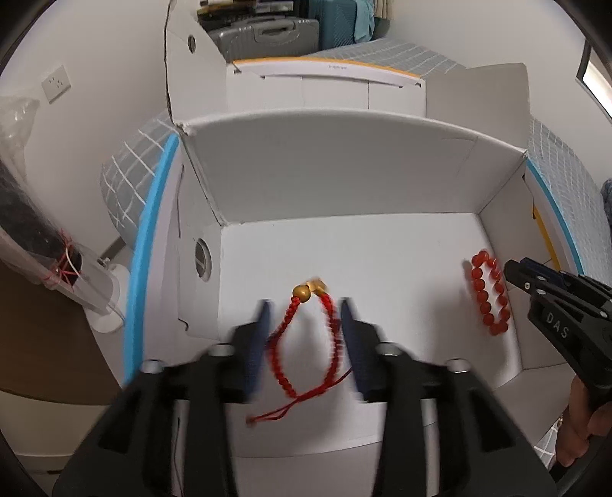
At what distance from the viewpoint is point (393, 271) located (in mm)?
214

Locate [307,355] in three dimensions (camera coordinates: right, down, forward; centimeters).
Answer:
(0.2, 8.3, 17.6)

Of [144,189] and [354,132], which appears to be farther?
[144,189]

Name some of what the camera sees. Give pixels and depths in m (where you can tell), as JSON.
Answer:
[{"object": "white cardboard box", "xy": [344, 172], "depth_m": 0.183}, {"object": "red cord bracelet", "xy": [301, 344]}, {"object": "red bead bracelet", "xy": [491, 292]}]

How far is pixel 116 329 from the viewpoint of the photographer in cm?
64.4

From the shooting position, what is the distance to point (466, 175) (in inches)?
7.52

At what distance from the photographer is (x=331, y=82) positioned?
0.301 m

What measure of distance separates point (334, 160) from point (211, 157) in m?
0.092

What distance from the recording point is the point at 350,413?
0.504 feet

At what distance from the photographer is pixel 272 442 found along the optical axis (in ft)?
0.459

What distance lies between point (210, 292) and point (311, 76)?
1.104 ft

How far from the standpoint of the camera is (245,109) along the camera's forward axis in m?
0.305

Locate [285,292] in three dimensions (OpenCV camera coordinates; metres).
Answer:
(-0.017, 0.035, 0.200)

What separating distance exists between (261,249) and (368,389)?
17.2 centimetres

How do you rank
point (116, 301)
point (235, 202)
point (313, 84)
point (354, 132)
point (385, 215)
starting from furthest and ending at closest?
point (116, 301) > point (313, 84) > point (385, 215) > point (235, 202) > point (354, 132)

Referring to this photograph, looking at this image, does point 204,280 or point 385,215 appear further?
point 385,215

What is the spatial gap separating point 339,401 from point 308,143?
0.646 ft

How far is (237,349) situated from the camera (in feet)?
0.258
